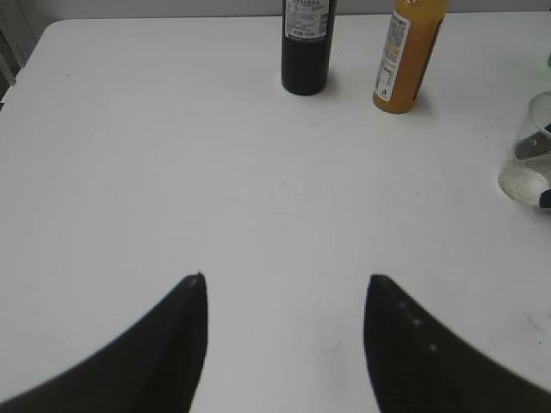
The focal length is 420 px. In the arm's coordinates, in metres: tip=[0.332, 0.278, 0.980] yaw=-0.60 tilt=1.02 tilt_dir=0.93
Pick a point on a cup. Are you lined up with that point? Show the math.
Cup: pixel (529, 164)
Spot straight below the gripper: below the image
Offset right in the image ≈ 0.235 m
Offset up in the image ≈ 0.212 m
Image right, in the arm's axes = (cos(yaw), sin(yaw)) = (cos(-0.60), sin(-0.60)) = (0.825, -0.565)
Image up, in the arm's axes = (-sin(yaw), cos(yaw)) = (0.565, 0.825)
Move = offset right × image right + offset up × image up = 0.235 × (0.825, -0.565) + 0.212 × (0.565, 0.825) = (0.314, 0.042) m
New position = tip + move = (0.332, 0.278) + (0.314, 0.042) = (0.646, 0.320) m
Length of the move = √(0.314² + 0.042²) = 0.317 m
Lined up (within 0.02 m)? 0.317 ≥ 0.02, so no
